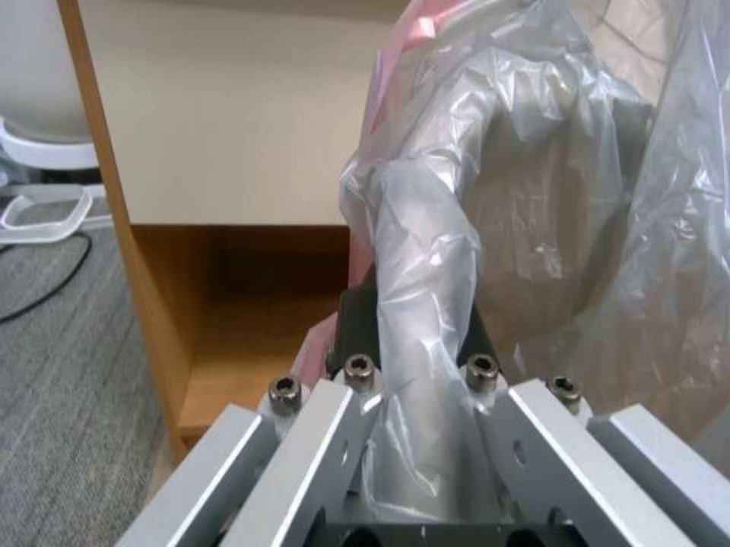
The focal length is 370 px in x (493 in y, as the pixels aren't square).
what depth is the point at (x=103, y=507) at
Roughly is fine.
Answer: 43 cm
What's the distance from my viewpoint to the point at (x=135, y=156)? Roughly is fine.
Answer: 29 cm
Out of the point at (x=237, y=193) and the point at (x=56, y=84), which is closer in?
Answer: the point at (x=237, y=193)
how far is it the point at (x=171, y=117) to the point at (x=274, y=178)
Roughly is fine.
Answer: 8 cm
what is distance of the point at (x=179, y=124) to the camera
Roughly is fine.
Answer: 29 cm
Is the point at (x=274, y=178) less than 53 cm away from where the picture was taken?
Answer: yes
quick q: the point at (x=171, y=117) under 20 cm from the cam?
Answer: no
